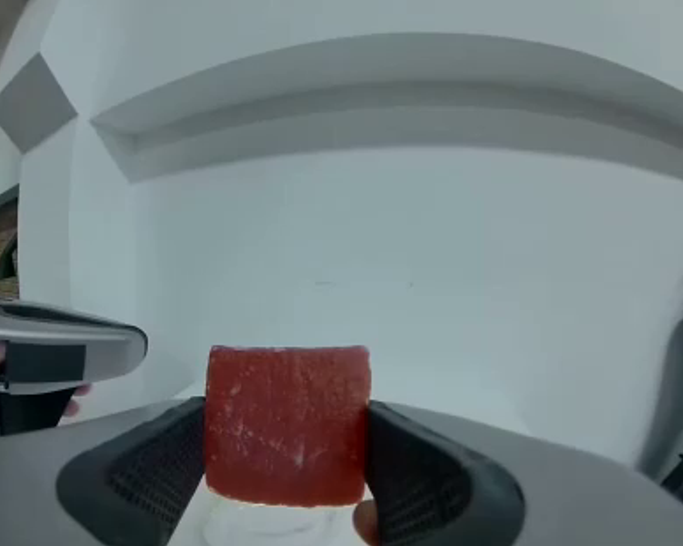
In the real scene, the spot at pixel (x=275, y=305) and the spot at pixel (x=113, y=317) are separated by 47.3 centimetres, point to point.
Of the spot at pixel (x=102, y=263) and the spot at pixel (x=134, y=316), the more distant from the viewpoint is the spot at pixel (x=134, y=316).
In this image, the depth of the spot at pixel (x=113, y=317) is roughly 55.8 centimetres.
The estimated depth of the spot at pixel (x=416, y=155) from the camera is 51.5 centimetres.
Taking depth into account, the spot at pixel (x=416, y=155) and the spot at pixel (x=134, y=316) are 84.0 centimetres apart.
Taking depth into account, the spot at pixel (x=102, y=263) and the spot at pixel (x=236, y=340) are 41.9 centimetres apart.
